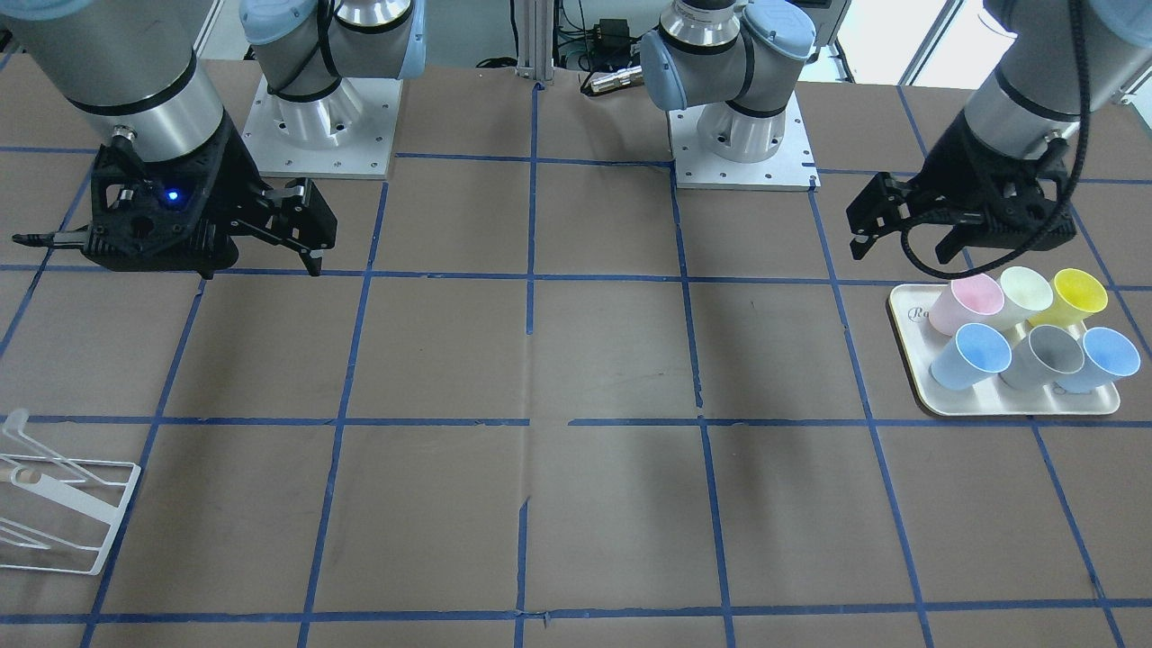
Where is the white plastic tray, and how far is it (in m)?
(912, 306), 0.972 m
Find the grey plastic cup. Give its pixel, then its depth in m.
(1047, 355), 0.886 m
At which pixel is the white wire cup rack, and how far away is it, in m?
(58, 513), 0.766 m
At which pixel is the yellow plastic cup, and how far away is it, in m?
(1076, 297), 0.937 m
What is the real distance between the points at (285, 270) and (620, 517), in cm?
61.5
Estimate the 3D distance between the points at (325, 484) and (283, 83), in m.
0.615
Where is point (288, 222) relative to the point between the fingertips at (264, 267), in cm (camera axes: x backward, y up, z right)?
5.1, 3.2, 4.5
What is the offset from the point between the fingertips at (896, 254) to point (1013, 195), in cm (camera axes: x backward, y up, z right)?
16.4, 2.5, 0.6
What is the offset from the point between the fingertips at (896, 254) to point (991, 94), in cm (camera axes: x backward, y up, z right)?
18.3, 9.4, -2.4
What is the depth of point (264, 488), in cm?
79.6
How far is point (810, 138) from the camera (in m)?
1.147
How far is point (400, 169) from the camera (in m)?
1.063
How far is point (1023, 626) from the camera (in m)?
0.752
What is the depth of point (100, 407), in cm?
83.4
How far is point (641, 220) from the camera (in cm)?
103.5
